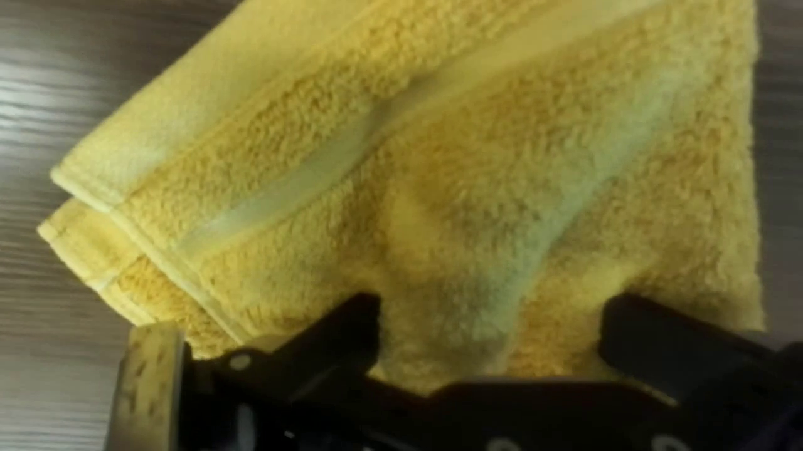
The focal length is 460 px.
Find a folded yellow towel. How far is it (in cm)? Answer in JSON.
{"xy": [452, 175], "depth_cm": 12.0}
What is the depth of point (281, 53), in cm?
11.3
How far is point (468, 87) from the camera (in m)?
0.12
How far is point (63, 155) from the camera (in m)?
0.13
